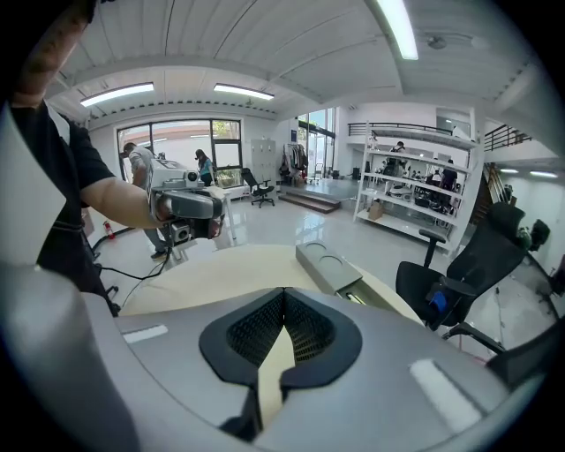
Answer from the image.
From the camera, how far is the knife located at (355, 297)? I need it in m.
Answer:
Roughly 0.343 m.
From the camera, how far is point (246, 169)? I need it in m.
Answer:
Roughly 3.506 m.
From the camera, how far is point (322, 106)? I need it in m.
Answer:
Roughly 2.655 m.
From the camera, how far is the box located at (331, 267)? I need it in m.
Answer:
Roughly 0.405 m.
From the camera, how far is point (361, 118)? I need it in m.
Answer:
Roughly 5.725 m.
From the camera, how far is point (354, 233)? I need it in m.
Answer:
Roughly 2.210 m.
